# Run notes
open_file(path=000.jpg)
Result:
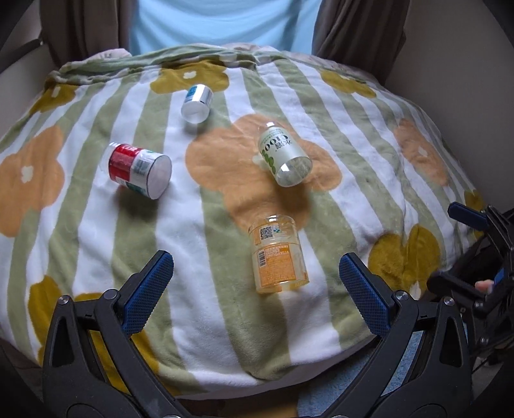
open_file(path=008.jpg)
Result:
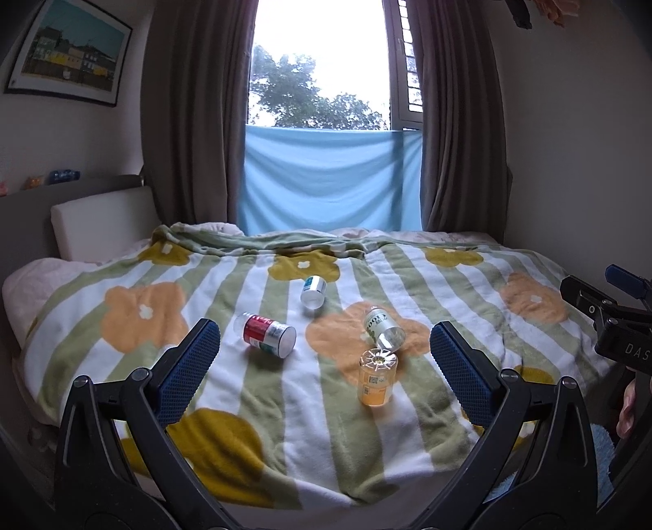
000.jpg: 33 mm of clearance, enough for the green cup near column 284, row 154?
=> No
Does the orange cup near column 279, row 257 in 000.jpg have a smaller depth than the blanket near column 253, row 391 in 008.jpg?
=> Yes
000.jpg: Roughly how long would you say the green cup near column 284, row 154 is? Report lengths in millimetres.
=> 104
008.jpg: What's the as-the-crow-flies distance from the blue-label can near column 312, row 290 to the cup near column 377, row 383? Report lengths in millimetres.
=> 335
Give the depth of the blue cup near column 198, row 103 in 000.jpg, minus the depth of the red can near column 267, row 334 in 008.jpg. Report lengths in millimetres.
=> -92
